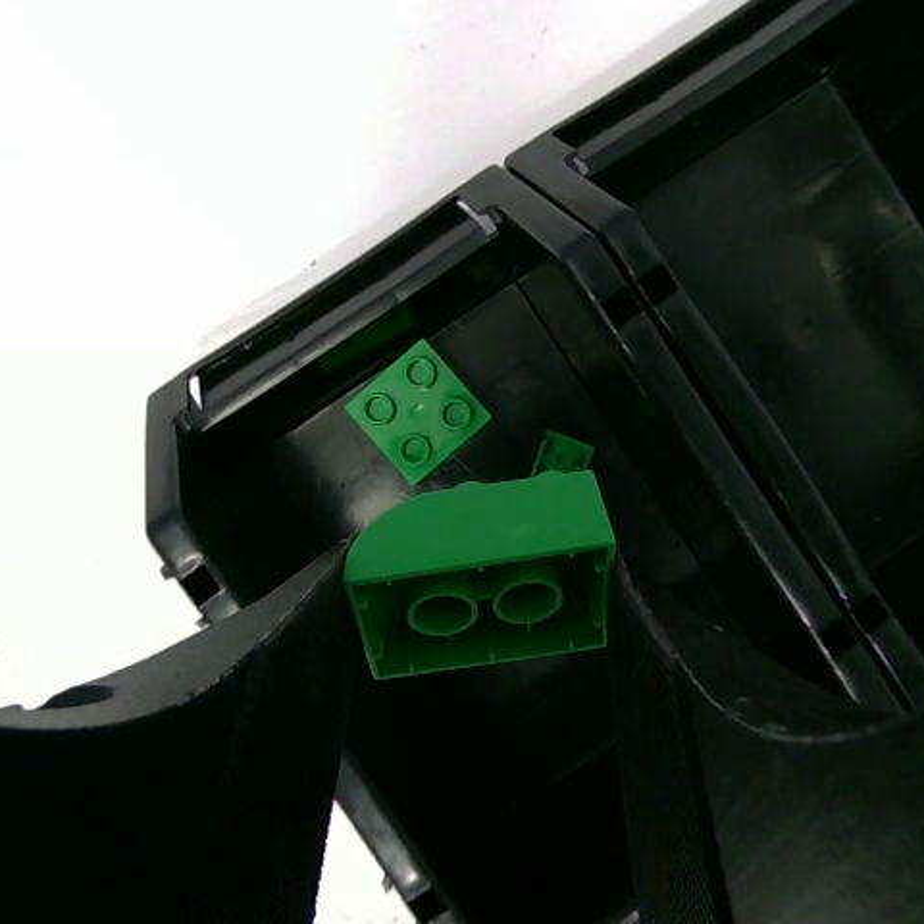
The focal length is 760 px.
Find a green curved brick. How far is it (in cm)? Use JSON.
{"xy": [476, 566], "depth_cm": 13.2}
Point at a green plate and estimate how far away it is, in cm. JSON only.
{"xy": [416, 410], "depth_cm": 22.2}
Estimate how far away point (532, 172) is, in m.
0.196
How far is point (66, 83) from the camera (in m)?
0.231
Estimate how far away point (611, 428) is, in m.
0.241
